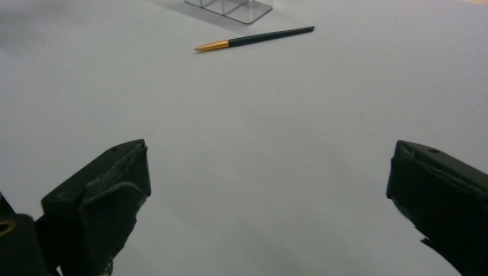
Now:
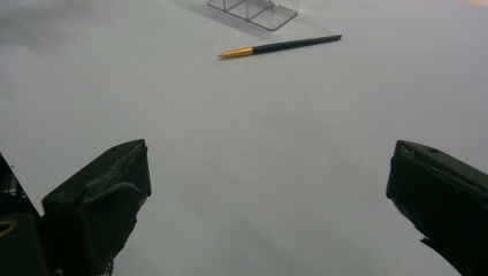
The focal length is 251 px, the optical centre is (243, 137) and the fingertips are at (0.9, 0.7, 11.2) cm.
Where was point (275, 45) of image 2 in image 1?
[250, 37]
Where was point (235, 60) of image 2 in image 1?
[212, 53]
